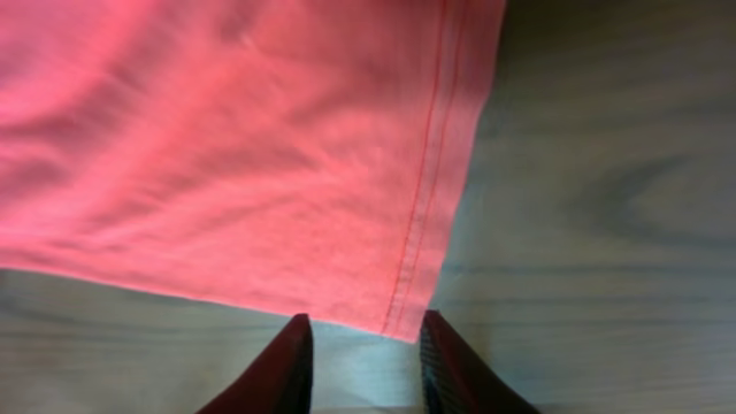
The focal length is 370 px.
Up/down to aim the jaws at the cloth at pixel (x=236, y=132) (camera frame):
Up.
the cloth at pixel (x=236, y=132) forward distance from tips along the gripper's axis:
0.08 metres.
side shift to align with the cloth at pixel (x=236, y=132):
0.05 metres to the left.
